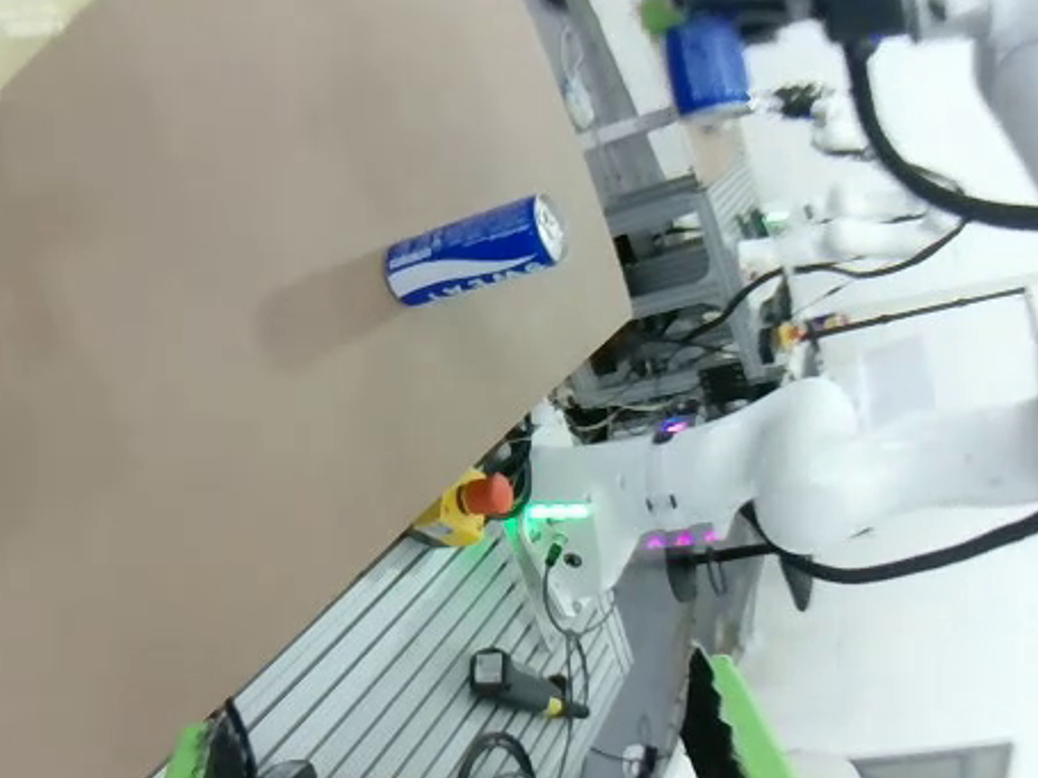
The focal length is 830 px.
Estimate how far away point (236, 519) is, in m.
0.47
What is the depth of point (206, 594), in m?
0.44
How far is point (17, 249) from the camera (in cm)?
36.3
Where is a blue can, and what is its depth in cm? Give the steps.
Position in the image: (512, 240)
Endpoints: (464, 220), (485, 283)
Size in pixels = sqrt((485 - 464)^2 + (283 - 220)^2) = 66 px
Actual size ≈ 4.8 cm
Distance = focal length * actual size / size in pixels = 830 * 4.8 / 66 = 60.4 cm
